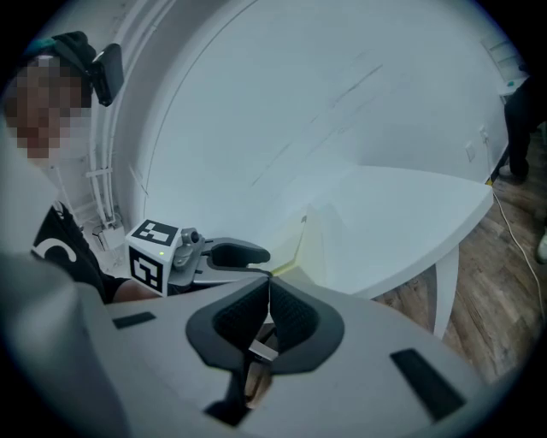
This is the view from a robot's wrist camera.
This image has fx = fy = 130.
deeper of pixel (x=212, y=216) and pixel (x=381, y=204): pixel (x=212, y=216)
estimated depth of pixel (x=231, y=104): 625 millimetres
more distant of pixel (x=376, y=284) / pixel (x=361, y=153): pixel (x=361, y=153)
pixel (x=353, y=148) camera range: 526 millimetres
distance from camera to pixel (x=310, y=161): 620 millimetres
distance pixel (x=381, y=204) to pixel (x=310, y=161): 484 millimetres
